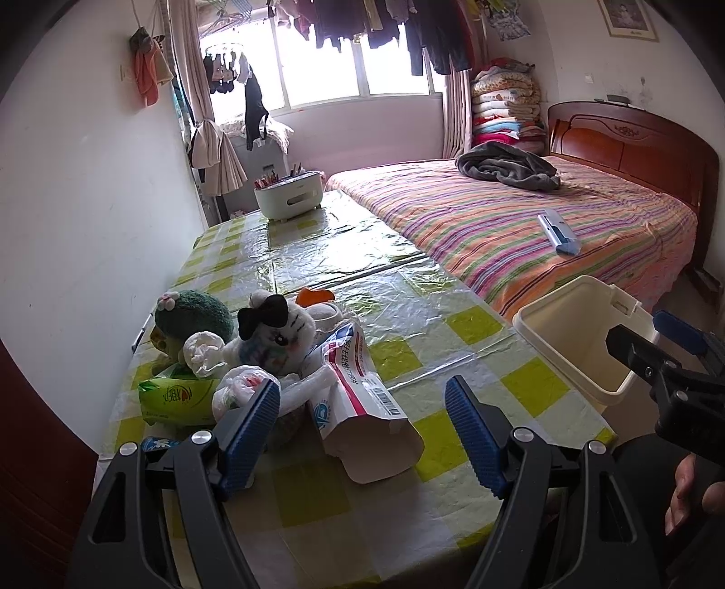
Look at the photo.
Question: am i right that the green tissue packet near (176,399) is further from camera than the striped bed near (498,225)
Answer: Nope.

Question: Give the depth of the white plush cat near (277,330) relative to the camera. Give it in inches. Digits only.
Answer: 9

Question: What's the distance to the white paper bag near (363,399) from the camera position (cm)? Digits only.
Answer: 20

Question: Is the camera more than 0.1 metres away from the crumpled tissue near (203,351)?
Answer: Yep.

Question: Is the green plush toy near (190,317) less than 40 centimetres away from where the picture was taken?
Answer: Yep.

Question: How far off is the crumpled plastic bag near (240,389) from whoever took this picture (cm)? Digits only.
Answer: 15

